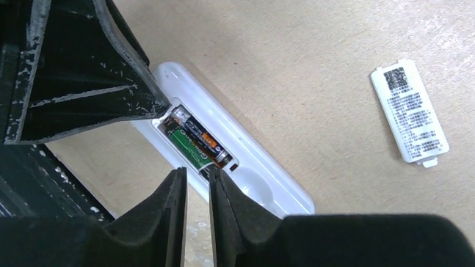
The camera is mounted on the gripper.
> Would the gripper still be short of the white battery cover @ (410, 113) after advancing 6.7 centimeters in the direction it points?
No
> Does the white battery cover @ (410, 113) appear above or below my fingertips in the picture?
The white battery cover @ (410, 113) appears above the fingertips in the picture.
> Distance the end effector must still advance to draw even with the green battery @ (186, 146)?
Still 4 centimeters.
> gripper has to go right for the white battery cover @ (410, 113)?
Yes
